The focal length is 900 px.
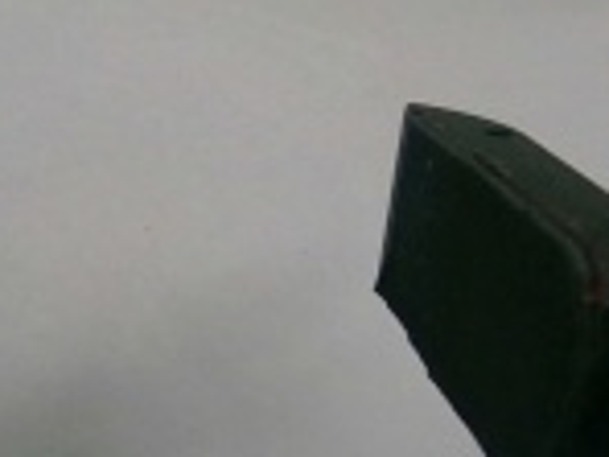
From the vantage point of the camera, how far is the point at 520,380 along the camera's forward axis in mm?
93

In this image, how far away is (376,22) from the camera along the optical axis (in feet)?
0.724

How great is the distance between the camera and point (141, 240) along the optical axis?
0.158 meters

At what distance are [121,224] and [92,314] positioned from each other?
2.1 centimetres

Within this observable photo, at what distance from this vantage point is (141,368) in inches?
5.63

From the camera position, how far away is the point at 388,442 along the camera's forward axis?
0.150 meters

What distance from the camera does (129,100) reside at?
0.179m

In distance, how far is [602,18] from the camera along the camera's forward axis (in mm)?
250

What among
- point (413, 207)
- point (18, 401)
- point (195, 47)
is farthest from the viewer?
point (195, 47)

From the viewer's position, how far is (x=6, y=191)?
6.12 inches

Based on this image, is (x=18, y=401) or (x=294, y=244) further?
(x=294, y=244)

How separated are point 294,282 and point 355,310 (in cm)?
1.2

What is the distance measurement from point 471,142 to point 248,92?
0.308 feet

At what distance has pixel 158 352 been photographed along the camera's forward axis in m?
0.146

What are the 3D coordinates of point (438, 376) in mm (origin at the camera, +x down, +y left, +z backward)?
(17, -14, -107)

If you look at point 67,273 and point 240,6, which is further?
point 240,6

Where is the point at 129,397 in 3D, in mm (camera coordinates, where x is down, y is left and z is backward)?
(27, 28, -139)

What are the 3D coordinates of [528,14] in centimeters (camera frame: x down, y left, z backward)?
(-5.3, -5.4, -24.1)

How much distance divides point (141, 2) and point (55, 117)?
0.142 feet

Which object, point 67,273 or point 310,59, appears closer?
point 67,273

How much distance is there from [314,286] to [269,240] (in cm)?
1.2

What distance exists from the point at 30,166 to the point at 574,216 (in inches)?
4.07

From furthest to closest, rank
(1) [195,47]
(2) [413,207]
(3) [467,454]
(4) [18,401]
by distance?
(1) [195,47], (3) [467,454], (4) [18,401], (2) [413,207]
